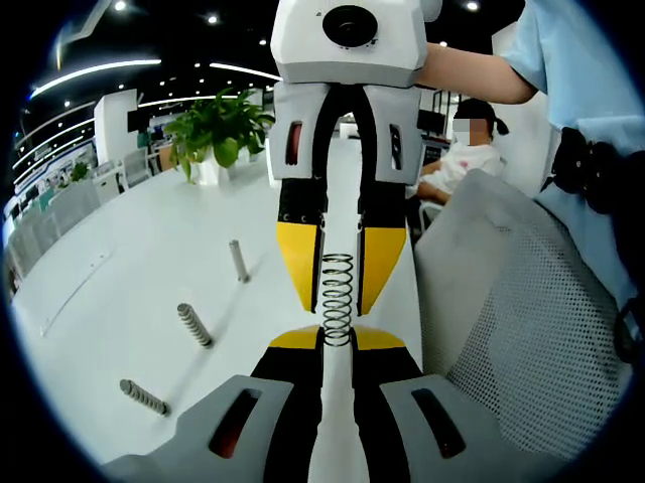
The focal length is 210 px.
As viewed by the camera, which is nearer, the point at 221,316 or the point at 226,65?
the point at 221,316

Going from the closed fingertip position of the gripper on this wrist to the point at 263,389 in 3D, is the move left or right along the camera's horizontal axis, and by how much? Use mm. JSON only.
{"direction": "left", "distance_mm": 26}

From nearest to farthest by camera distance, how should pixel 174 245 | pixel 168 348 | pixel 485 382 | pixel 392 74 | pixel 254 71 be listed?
pixel 392 74 → pixel 485 382 → pixel 168 348 → pixel 174 245 → pixel 254 71

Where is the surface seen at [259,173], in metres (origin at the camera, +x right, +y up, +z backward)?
(-0.248, 0.214, -0.690)

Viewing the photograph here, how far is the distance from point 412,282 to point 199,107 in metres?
0.732

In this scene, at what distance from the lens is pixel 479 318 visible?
168 millimetres

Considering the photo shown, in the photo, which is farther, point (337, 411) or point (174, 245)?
point (174, 245)

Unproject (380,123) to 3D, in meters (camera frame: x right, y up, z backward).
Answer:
(0.026, 0.060, -0.101)

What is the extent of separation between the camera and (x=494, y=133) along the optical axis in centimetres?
75.7

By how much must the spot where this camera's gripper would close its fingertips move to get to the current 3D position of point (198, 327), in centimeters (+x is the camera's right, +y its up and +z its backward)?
(-12.9, -2.9, -4.3)

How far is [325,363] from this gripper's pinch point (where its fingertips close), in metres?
0.080

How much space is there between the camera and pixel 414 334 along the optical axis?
19.3 centimetres

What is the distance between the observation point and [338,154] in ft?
3.242

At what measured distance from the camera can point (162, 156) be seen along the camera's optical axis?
3148 millimetres

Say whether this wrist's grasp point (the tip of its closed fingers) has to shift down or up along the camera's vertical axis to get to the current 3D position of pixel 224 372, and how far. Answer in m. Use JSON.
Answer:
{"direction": "down", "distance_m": 0.070}

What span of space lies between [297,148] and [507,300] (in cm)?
22.3

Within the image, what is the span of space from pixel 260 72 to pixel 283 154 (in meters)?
6.584

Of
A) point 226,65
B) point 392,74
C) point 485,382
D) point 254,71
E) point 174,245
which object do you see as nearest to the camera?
point 392,74

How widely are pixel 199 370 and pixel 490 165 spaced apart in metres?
1.138

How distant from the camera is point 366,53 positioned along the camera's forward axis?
7.5 cm

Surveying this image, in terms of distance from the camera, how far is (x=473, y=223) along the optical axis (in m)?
0.218

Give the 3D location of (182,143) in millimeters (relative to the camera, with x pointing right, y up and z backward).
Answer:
(-463, 287, -502)

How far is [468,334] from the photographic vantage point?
17.1cm

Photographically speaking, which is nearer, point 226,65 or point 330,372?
point 330,372

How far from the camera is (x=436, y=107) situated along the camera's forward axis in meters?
4.216

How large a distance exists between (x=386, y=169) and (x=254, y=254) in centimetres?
25.7

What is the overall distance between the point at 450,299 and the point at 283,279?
0.677 feet
